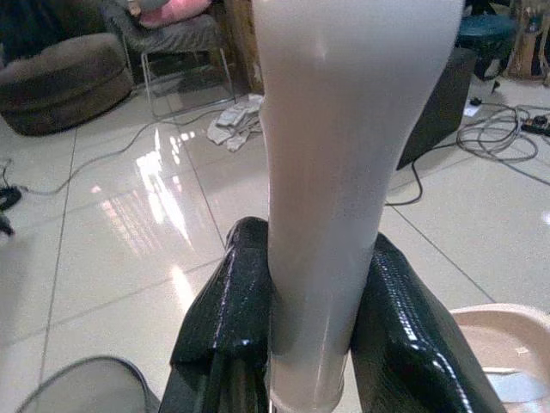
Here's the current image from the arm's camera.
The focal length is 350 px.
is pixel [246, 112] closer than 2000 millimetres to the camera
Yes
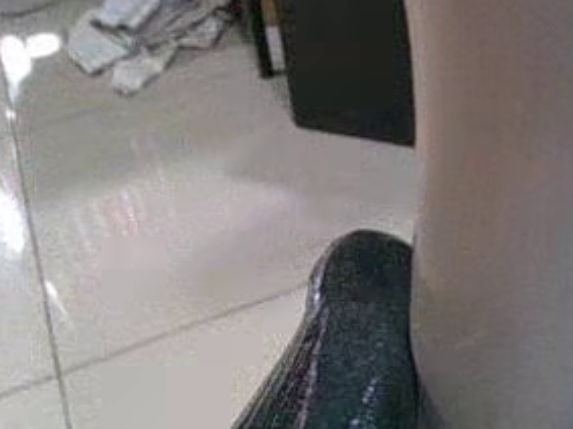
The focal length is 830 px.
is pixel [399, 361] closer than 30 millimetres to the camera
No
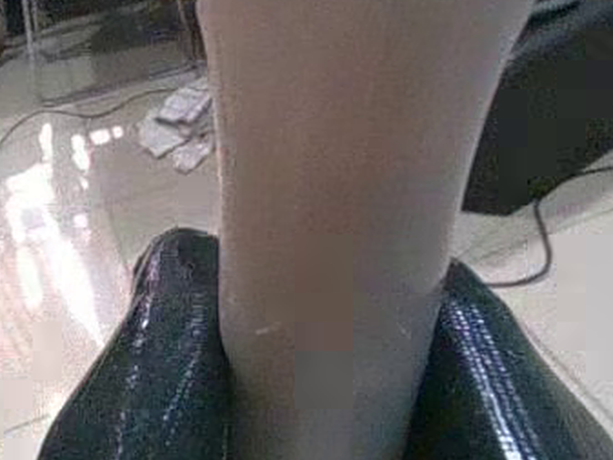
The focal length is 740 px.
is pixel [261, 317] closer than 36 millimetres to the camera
No
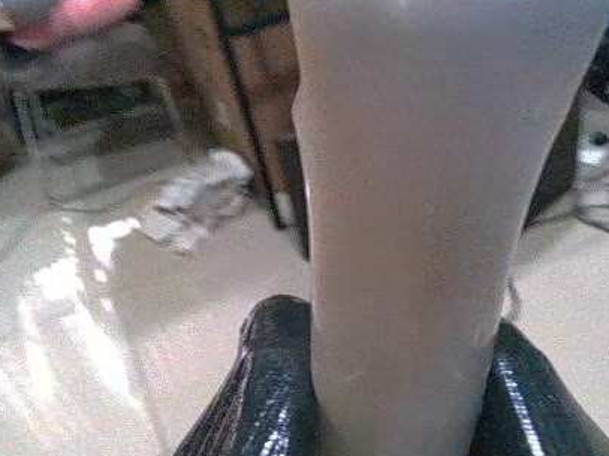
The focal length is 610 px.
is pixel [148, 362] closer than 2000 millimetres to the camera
Yes
